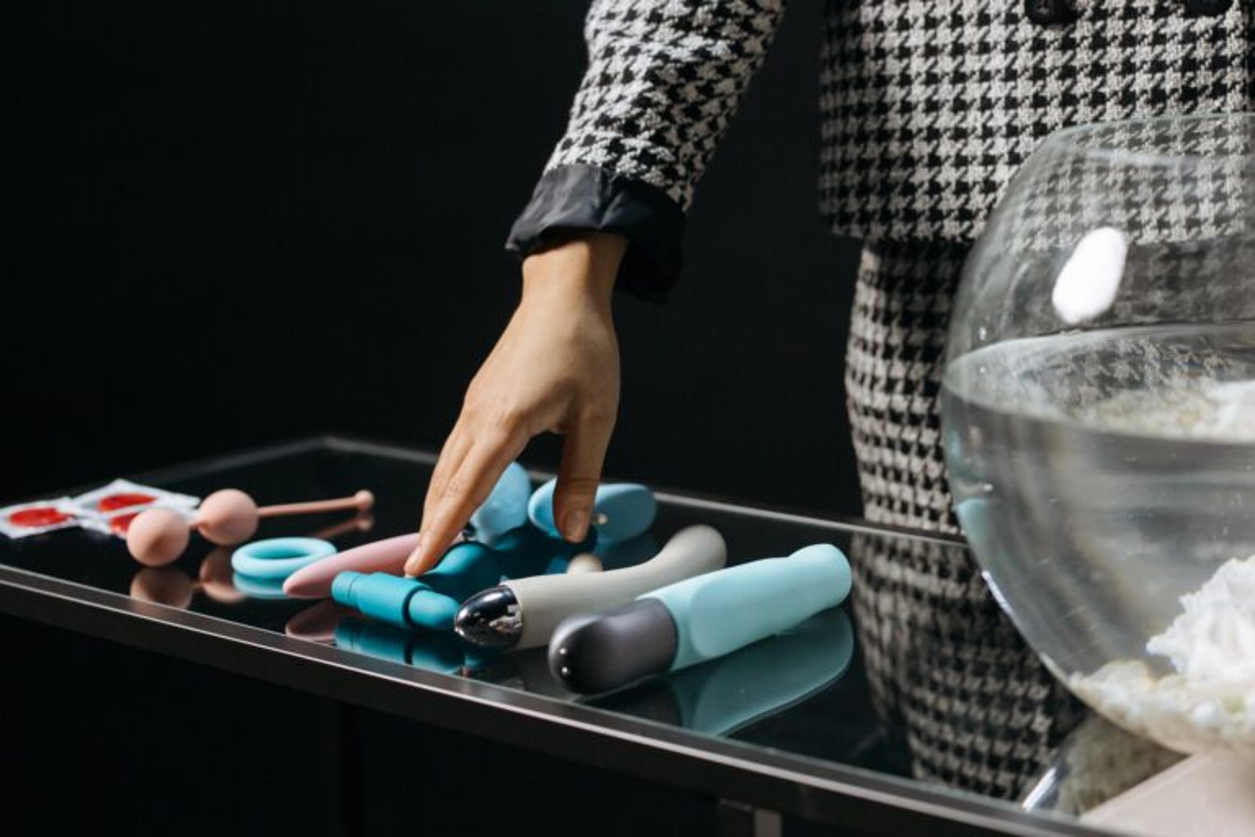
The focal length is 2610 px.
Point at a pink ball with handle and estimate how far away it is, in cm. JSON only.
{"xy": [218, 522], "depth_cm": 155.8}
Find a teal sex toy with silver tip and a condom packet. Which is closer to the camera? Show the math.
Teal sex toy with silver tip: pixel (696, 620), depth ≈ 129.1 cm
Condom packet: pixel (126, 505), depth ≈ 162.2 cm
Depths: 129.1 < 162.2
Answer: teal sex toy with silver tip
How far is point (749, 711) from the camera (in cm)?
123.9
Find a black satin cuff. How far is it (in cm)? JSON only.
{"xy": [607, 214], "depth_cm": 153.0}
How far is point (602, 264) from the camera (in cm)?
153.2
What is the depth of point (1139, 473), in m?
1.162
